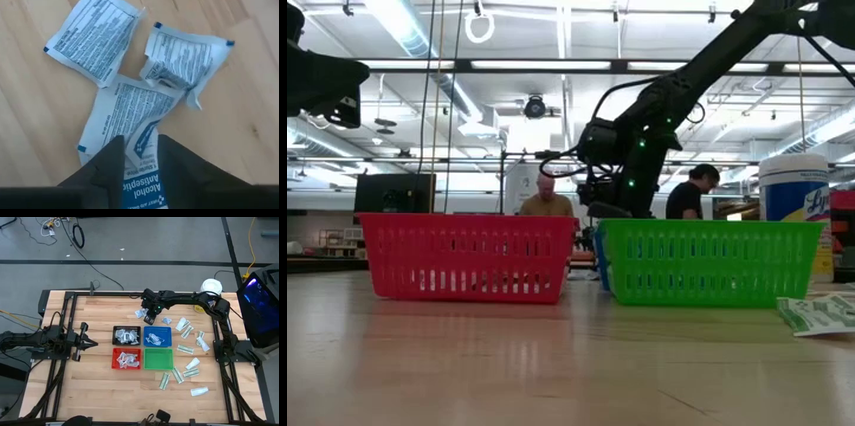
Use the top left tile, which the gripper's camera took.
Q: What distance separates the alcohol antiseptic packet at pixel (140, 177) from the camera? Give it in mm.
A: ~117 mm
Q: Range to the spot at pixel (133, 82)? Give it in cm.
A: ~11.6 cm
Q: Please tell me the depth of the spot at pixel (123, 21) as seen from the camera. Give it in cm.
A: ~11.7 cm
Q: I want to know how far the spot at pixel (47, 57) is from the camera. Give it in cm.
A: ~11.4 cm
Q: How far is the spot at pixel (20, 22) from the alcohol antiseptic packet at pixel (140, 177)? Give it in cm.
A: ~10.9 cm
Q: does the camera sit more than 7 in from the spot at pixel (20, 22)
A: no
